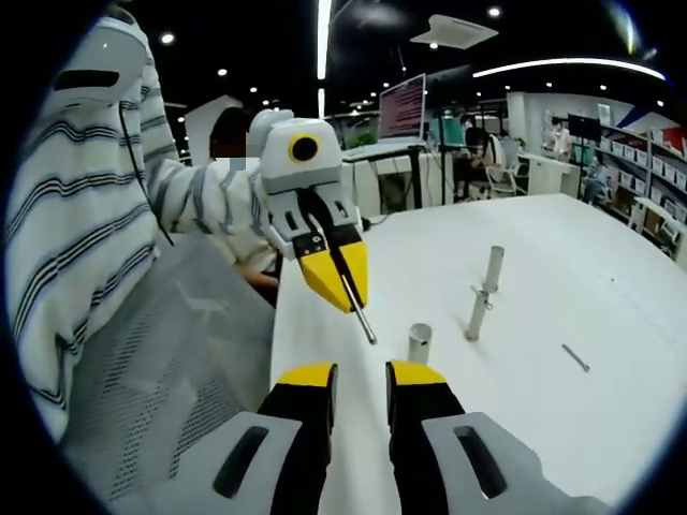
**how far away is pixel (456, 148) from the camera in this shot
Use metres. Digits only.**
1.585

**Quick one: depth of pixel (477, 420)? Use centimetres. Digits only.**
5.1

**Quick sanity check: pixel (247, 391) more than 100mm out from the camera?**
Yes

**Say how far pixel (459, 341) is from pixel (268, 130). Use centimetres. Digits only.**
29.0

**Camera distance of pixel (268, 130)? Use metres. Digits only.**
0.171

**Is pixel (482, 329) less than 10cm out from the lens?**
No

